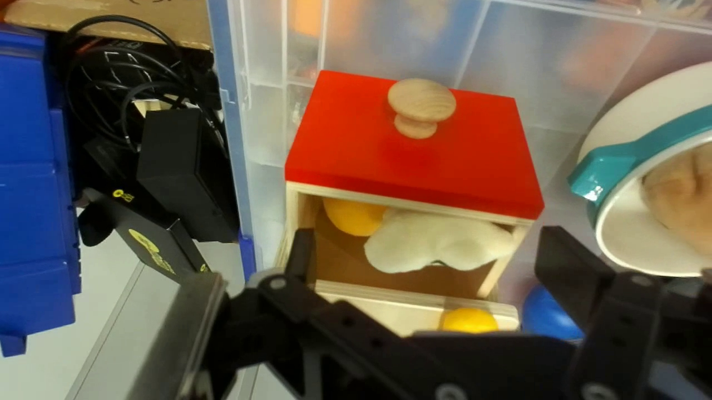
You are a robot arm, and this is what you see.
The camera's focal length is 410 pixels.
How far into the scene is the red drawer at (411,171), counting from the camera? 188 mm
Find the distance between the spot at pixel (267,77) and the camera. 258 mm
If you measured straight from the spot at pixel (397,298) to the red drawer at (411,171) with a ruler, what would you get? 79 mm
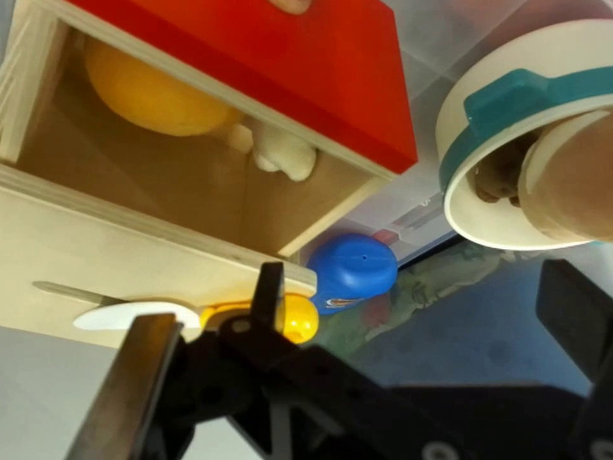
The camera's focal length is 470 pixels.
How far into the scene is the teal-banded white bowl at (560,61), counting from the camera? 197 mm
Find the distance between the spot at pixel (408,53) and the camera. 236 mm
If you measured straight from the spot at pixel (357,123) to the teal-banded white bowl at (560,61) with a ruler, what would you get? 112 mm
